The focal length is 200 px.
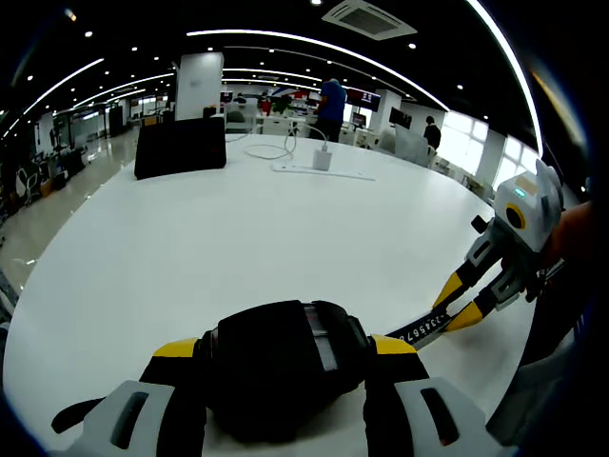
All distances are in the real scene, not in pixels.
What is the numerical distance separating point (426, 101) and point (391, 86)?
3.978ft

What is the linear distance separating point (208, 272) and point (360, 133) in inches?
152.97

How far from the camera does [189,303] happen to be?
157mm

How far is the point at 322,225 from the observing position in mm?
290

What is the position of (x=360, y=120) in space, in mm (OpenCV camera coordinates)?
(1349, -2385, 3344)

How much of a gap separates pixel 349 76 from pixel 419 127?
2.656 metres

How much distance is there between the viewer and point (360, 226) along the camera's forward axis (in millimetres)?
304

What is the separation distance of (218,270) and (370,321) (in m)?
0.155

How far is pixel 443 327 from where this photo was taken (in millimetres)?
154

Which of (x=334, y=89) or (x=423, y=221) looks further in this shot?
(x=334, y=89)

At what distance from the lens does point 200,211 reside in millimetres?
274

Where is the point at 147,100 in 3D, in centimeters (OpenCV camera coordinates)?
(-414.7, -404.2, 363.3)

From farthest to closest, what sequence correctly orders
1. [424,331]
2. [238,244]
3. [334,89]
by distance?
[334,89] → [238,244] → [424,331]

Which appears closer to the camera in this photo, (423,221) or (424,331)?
(424,331)

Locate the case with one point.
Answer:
(281, 367)

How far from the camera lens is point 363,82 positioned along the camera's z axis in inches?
179.33

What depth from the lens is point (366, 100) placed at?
10.272 feet

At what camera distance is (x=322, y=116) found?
242.8cm
